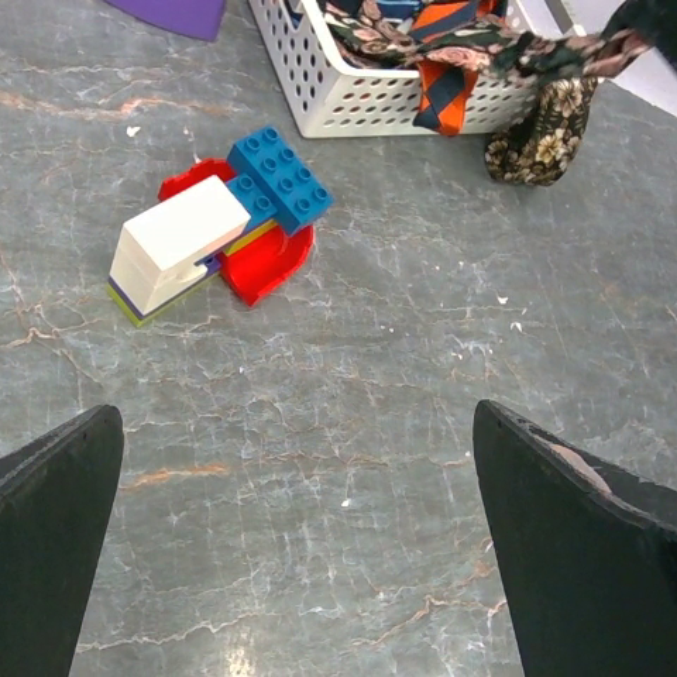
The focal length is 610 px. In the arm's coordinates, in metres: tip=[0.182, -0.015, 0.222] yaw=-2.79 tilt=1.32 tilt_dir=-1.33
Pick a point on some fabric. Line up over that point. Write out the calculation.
Fabric: at (461, 48)
Going straight down, the gripper lands at: (147, 522)
Gap right in the image ≈ 0.167 m
Gap up in the image ≈ 0.309 m
Image right, in the arm's axes = (cos(yaw), sin(yaw)) = (cos(-2.79), sin(-2.79)) = (-0.939, -0.344)
Image up, in the arm's axes = (-sin(yaw), cos(yaw)) = (0.344, -0.939)
Move = gap right * image right + gap up * image up = 0.167 * (-0.939, -0.344) + 0.309 * (0.344, -0.939) = (-0.051, -0.348) m
New position = tip + move = (0.182, -0.015) + (-0.051, -0.348) = (0.131, -0.363) m
Length of the move = sqrt((-0.051)^2 + (-0.348)^2) = 0.352 m
Lined up to begin with (within 0.02 m)? 0.352 >= 0.02, so no
